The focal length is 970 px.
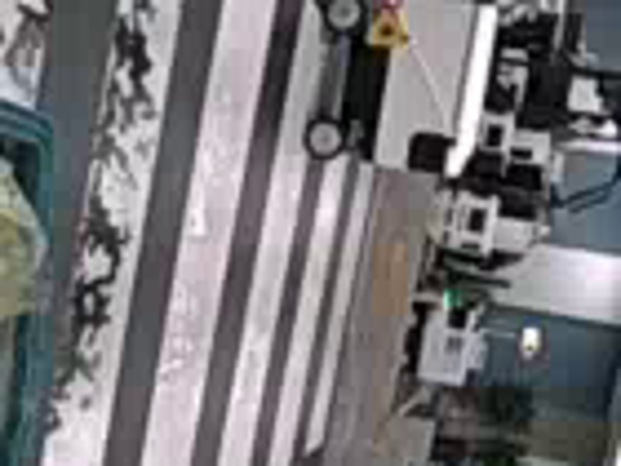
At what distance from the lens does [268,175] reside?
3978 mm

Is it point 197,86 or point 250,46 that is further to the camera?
point 250,46

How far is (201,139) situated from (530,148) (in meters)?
7.163

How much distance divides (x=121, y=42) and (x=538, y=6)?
6.840 metres

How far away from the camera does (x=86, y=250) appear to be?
2454 mm

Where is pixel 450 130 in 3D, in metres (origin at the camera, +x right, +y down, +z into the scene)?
(0.574, -0.423, 4.304)

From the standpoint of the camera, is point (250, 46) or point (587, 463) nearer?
point (250, 46)

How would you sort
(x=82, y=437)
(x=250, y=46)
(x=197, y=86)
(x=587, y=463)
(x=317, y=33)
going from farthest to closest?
(x=587, y=463), (x=317, y=33), (x=250, y=46), (x=197, y=86), (x=82, y=437)

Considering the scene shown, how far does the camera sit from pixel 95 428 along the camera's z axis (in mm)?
2674

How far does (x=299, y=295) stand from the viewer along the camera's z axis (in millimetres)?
4877

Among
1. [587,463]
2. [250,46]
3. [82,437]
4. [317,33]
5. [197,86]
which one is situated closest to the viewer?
[82,437]

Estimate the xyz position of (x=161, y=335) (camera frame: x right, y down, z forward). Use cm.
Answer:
(-48.8, 33.2, 308.9)

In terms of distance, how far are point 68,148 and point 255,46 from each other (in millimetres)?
1386

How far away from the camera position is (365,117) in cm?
446.9

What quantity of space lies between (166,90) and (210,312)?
1.023m

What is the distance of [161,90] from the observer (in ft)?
9.097

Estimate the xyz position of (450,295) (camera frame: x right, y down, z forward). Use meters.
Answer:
(1.286, 0.609, 9.387)

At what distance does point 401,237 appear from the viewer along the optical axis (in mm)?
7455

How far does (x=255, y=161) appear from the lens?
12.348ft

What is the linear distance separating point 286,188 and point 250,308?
1.860ft

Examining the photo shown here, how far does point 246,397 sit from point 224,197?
46.08 inches

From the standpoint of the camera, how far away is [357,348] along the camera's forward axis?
6.733 metres
